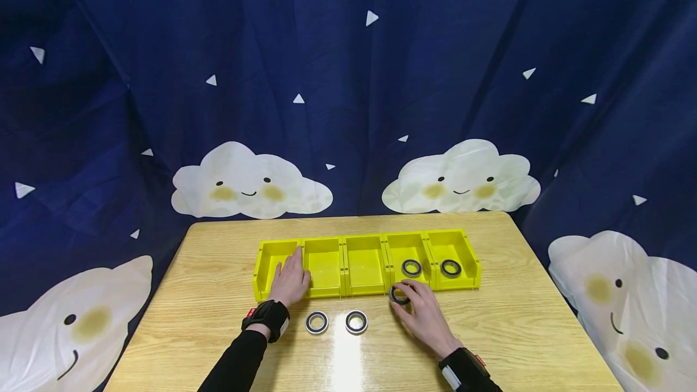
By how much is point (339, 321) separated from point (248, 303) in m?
0.227

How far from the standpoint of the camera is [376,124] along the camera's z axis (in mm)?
571

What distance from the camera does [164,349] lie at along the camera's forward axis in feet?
1.845

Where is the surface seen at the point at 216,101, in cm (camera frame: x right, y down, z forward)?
(-25.6, -20.9, 51.8)

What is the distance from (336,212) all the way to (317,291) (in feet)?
0.896

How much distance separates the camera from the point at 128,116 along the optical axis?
0.512 metres

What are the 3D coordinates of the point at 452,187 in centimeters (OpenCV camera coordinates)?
(30.1, -2.7, 73.2)

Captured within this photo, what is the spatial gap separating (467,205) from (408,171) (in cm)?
24.7

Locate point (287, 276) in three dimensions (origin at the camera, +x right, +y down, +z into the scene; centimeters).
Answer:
(-13.0, 20.1, 58.3)

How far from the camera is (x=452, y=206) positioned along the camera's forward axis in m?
0.795

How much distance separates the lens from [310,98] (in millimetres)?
538

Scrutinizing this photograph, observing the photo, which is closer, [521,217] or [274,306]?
[274,306]

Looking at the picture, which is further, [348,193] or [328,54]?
[348,193]

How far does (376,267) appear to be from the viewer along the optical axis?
681mm

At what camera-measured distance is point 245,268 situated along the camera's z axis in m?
0.704

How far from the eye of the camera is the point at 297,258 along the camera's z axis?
2.064 feet

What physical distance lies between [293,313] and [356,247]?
22.7cm

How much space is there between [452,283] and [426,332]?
0.633 feet

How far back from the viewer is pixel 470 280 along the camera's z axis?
2.058ft

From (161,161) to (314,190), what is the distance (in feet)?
1.227

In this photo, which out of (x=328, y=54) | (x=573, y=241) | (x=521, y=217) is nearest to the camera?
(x=328, y=54)

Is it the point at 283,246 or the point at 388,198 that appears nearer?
the point at 283,246

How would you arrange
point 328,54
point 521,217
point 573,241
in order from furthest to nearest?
point 521,217 > point 573,241 > point 328,54
